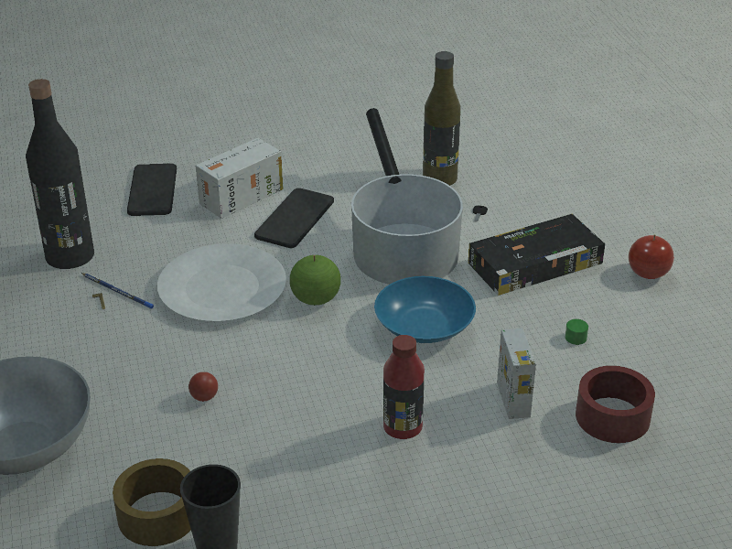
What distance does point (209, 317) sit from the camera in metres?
1.809

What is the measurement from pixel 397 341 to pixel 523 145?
77.0 cm

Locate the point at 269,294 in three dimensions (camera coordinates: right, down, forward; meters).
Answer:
(-0.144, 0.029, 1.856)

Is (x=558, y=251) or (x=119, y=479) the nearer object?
(x=119, y=479)

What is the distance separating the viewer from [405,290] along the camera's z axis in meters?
1.848

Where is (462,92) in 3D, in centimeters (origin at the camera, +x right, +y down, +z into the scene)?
(18.4, -34.7, 237.8)

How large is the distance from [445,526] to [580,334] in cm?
39.9

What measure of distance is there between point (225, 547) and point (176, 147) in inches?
37.74

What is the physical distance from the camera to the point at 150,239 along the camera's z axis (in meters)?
1.992

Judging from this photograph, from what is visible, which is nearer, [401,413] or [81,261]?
[401,413]

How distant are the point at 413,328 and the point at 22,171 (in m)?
0.793

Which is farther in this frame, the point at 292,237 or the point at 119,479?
the point at 292,237

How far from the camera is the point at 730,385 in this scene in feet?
5.604

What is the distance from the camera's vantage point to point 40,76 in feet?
7.996

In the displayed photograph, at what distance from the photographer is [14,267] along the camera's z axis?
1.932 meters

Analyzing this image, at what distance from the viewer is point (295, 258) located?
1949mm

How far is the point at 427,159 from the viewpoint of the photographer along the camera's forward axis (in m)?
2.093
